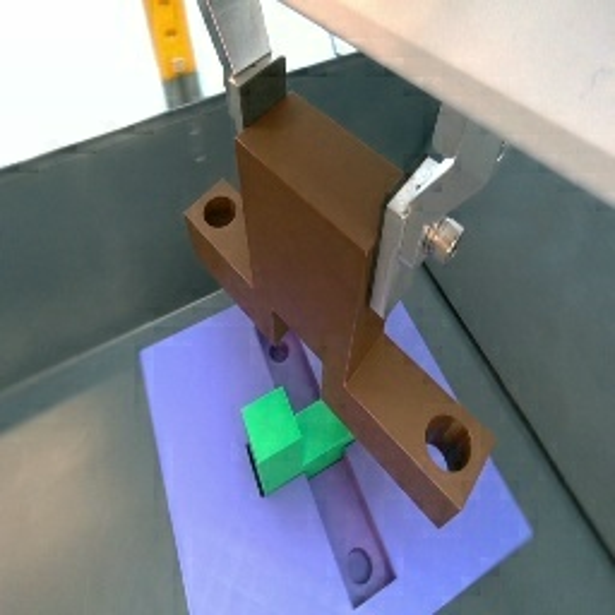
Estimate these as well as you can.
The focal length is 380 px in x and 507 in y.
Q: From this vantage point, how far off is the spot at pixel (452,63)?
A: 2.7 inches
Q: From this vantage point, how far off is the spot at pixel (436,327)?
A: 15.7 inches
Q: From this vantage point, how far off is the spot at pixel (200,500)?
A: 10.6 inches
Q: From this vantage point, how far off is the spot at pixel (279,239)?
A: 5.7 inches
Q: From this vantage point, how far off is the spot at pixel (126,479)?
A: 12.9 inches
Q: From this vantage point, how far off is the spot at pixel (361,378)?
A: 6.7 inches
